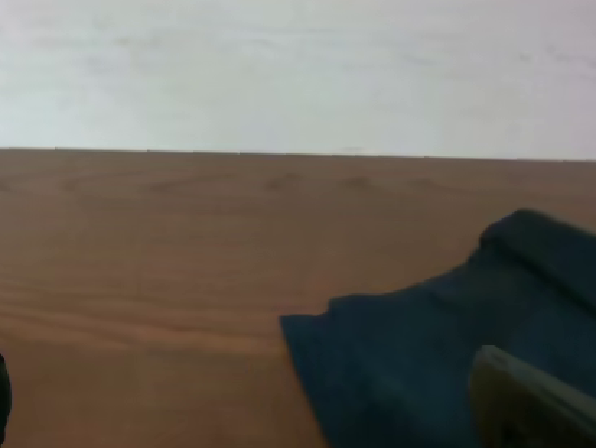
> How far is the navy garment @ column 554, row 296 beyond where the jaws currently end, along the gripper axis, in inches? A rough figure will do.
8 in
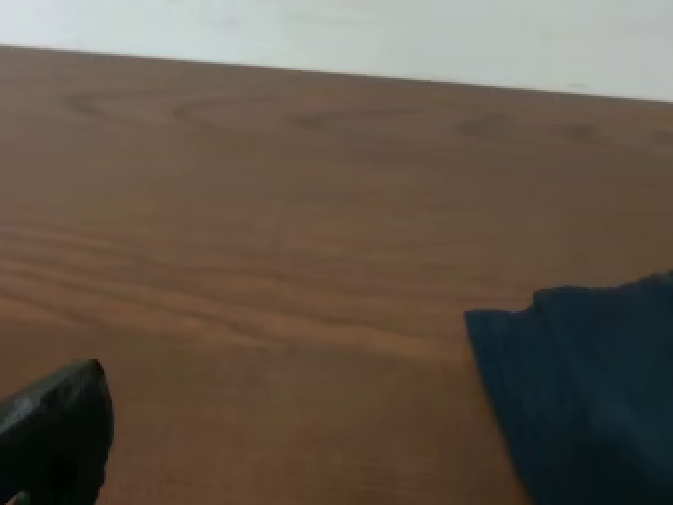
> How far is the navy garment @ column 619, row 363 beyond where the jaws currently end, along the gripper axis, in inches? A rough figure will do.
7 in
